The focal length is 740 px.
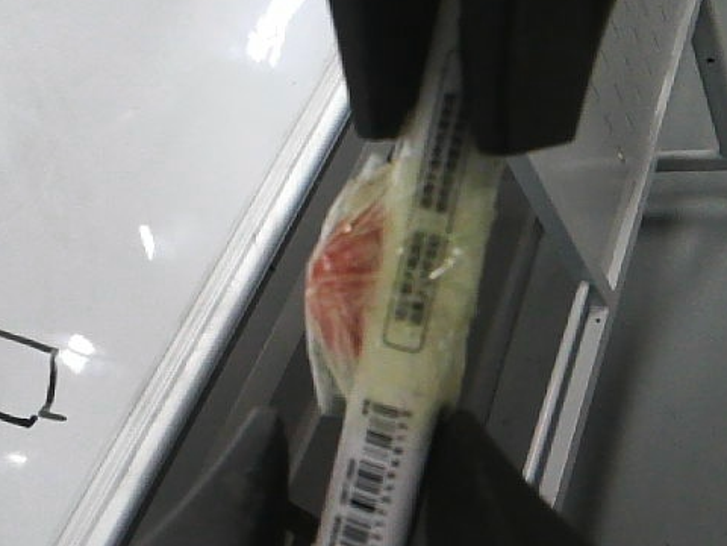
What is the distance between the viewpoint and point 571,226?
65.5cm

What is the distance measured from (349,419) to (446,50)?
56mm

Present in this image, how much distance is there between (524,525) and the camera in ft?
0.27

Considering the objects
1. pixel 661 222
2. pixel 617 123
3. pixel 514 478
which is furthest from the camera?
pixel 661 222

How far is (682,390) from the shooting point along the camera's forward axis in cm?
107.6

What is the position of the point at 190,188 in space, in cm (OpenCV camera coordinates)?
(-7.1, -3.5, 30.6)

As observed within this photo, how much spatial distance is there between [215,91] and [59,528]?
18.1 cm

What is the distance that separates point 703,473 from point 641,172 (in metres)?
0.45

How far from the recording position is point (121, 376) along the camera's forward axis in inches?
10.87

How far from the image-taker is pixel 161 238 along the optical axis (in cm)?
29.5

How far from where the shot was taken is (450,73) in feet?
0.36

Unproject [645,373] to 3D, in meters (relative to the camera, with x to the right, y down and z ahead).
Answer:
(0.417, 0.148, 1.116)

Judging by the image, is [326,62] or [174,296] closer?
[174,296]

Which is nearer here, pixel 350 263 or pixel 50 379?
pixel 350 263

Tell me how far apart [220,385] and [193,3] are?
0.17 meters

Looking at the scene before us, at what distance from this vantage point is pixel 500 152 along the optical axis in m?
0.11

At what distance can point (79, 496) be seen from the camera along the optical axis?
26.0 cm

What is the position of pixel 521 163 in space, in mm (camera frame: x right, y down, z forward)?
(124, -86, 585)

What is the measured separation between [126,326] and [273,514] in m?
0.20

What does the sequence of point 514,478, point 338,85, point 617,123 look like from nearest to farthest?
point 514,478, point 338,85, point 617,123

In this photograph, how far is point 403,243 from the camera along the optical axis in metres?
0.11

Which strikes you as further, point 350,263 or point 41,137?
point 41,137

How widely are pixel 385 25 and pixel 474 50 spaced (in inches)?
0.63
